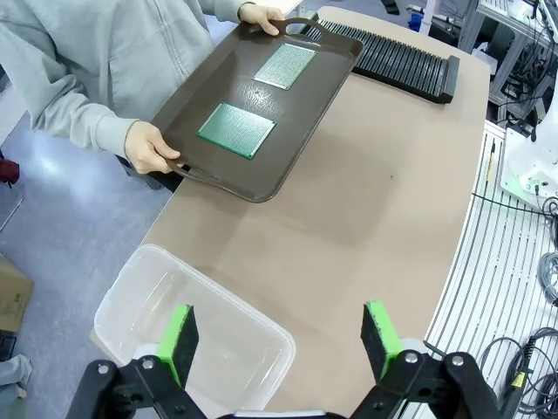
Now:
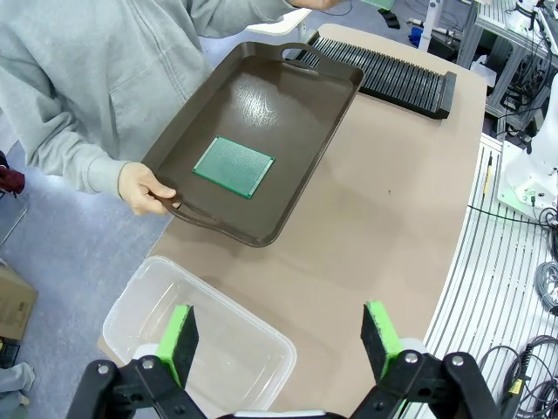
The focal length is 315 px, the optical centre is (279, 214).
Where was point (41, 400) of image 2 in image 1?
[38, 392]
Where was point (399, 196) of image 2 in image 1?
[402, 182]
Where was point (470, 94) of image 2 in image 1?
[473, 79]
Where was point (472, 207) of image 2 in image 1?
[475, 194]
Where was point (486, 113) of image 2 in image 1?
[488, 100]
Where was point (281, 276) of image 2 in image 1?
[279, 264]
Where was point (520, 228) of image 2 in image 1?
[524, 217]
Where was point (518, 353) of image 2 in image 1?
[521, 345]
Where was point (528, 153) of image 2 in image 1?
[533, 140]
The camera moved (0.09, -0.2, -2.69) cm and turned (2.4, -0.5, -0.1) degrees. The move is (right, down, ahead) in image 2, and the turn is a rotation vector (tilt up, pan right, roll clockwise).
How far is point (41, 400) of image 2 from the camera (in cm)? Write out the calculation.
In image 1: (38, 392)
Lens distortion: too large to triangulate
Depth by eye ≈ 121.5 cm
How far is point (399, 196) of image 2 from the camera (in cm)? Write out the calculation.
In image 1: (402, 182)
Lens distortion: too large to triangulate
Depth by eye ≈ 66.2 cm
